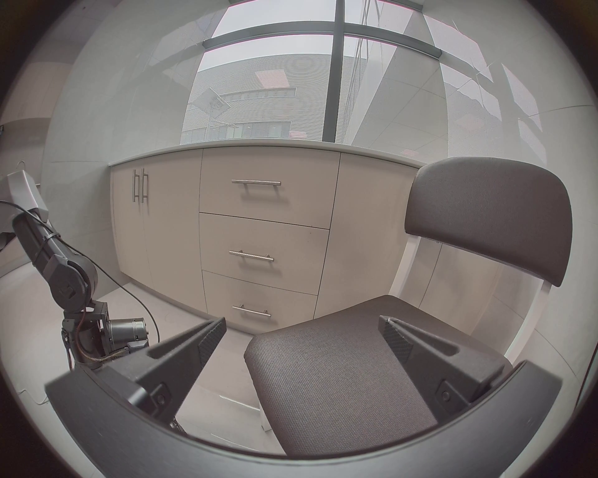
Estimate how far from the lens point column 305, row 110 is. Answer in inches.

30.6 in.

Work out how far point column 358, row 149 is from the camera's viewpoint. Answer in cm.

Somewhere near 38.4 cm.

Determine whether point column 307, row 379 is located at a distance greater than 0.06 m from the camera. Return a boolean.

True

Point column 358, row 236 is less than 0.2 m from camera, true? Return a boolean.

False

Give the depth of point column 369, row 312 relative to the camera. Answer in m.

Roughly 0.285 m.

